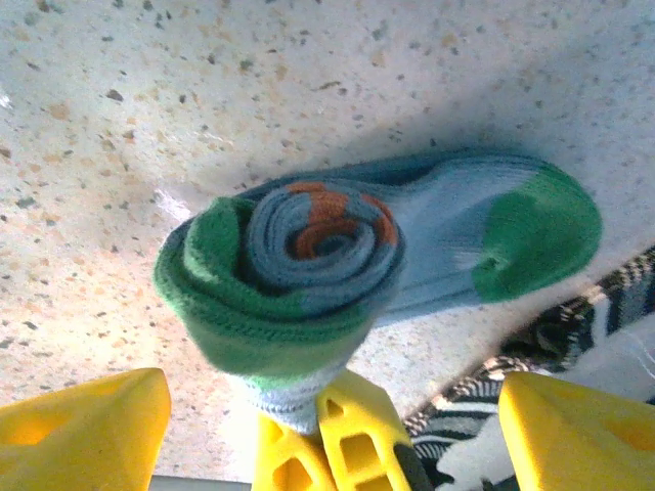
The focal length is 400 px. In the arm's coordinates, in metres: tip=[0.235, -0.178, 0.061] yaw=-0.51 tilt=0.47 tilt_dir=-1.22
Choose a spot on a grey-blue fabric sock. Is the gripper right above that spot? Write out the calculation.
Grey-blue fabric sock: at (308, 276)
Where the gripper would land: (275, 244)
Error right in the picture ≈ 0.000 m
Error up in the picture ≈ 0.025 m (measured parallel to the ground, though from here the point appears below the landing spot)
Picture right, in the arm's axes = (cos(yaw), sin(yaw)) = (cos(-0.51), sin(-0.51)) = (0.873, -0.488)
Picture up, in the arm's axes = (-sin(yaw), cos(yaw)) = (0.488, 0.873)
Move = error right × picture right + error up × picture up = 0.000 × (0.873, -0.488) + 0.025 × (0.488, 0.873) = (0.012, 0.022) m
Goal = tip + move = (0.235, -0.178) + (0.012, 0.022) = (0.247, -0.156) m
Length of the move = √(0.012² + 0.022²) = 0.025 m
Lined up (within 0.02 m)? 0.025 ≥ 0.02, so no
